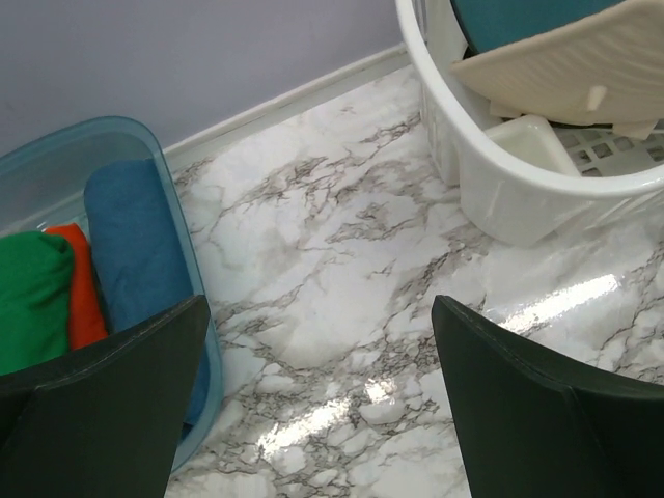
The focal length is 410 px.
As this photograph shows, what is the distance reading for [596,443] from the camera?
0.185 ft

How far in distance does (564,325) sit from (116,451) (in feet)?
1.212

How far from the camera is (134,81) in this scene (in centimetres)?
40.9

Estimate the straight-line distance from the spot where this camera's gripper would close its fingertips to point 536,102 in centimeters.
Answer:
23.8

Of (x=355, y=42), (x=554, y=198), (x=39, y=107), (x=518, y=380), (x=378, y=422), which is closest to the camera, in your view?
(x=518, y=380)

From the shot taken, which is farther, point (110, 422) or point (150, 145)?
point (150, 145)

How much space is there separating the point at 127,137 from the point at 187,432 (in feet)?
0.973

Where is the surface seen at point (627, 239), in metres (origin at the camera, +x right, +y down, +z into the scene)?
(0.272, -0.014, 0.374)

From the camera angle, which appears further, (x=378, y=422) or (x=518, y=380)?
(x=378, y=422)

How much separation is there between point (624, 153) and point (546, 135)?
0.164m

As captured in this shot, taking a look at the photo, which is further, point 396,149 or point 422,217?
point 396,149

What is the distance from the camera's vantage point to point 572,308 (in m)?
0.362

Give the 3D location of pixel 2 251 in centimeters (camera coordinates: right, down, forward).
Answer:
(-29.5, -0.2, 35.7)

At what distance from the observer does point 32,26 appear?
33.3 cm

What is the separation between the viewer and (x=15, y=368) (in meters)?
0.321

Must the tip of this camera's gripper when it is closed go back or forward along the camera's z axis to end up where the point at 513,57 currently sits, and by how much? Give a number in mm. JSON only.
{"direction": "forward", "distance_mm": 101}

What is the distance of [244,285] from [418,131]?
0.828ft

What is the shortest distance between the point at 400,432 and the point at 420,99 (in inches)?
13.83

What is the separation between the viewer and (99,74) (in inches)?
15.31

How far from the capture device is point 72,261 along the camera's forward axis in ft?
1.301

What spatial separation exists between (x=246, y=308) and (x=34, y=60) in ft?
0.960

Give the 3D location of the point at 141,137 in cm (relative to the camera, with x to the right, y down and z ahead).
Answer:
(-19.7, -11.9, 41.1)

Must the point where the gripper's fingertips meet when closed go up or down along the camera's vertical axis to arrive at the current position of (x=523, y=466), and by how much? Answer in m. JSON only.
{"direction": "down", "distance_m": 0.023}

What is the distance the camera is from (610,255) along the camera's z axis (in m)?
0.371

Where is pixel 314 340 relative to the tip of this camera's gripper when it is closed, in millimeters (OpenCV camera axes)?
(-13, 64, 241)

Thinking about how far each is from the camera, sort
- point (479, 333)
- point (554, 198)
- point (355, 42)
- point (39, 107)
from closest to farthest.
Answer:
point (479, 333)
point (554, 198)
point (39, 107)
point (355, 42)

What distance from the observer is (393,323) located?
0.383 m
